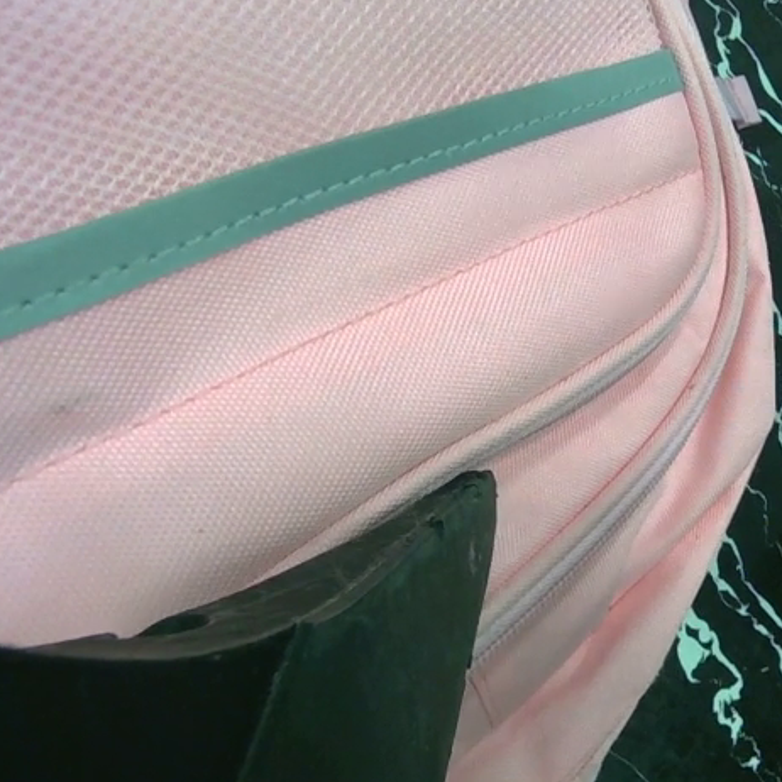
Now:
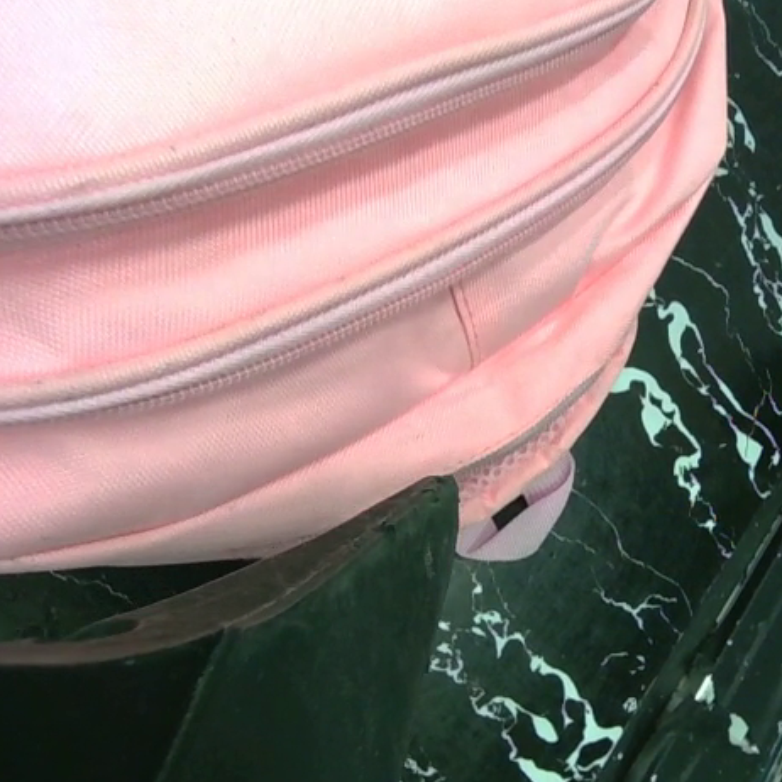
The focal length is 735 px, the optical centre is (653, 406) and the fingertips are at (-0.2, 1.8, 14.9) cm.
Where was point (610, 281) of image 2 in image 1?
[650, 592]
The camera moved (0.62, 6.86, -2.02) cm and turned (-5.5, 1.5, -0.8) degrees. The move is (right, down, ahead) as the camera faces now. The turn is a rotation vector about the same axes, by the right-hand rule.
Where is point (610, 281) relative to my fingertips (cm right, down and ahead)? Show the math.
In image 1: (650, 592)
Lens distortion: small
With the camera's turn undone = (650, 592) rotated by (5.5, -1.5, 0.8) degrees = (629, 518)
Parallax in y = 518 - 281 = 237 px
Pixels from centre = 518 - 406 = 112 px
Depth = (focal length × move down - pixels from centre × move ahead) / parallax = (735 × 6.86 - 112 × (-2.02)) / 237 = (5042.1 - (-226.24)) / 237 = 5268.34 / 237 = 22.2 cm
Right of the camera = (x - centre x) × depth / focal length = (610 - 653) × 22.2 / 735 = -1.3 cm
Down from the camera = (y - centre y) × depth / focal length = (281 - 406) × 22.2 / 735 = -3.8 cm
From the fingertips = (right, down, depth) - fingertips = (-1.3, -3.8, 22.2) - (-0.2, 1.8, 14.9) = (-1.1, -5.6, 7.3) cm
Between the fingers? no
